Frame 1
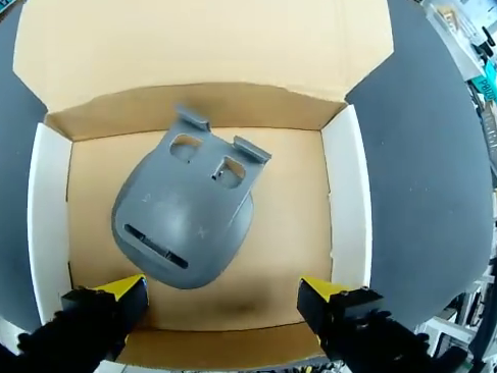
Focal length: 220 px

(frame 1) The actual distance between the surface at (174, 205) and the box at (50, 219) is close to 9.1 cm.
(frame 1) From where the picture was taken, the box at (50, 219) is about 9.4 cm away.
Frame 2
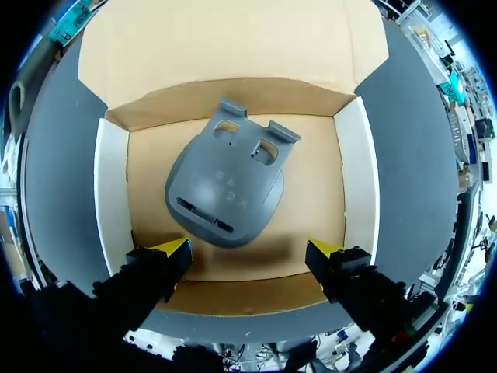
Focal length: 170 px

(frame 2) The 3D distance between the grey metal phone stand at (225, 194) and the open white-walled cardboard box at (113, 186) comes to 9.8 cm.
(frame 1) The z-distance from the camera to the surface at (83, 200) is 11.4 cm.
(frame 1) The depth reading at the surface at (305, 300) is 9.1 cm.
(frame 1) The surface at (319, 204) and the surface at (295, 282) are 5.4 cm apart.
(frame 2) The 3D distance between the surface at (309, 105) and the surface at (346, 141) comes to 4.0 cm.
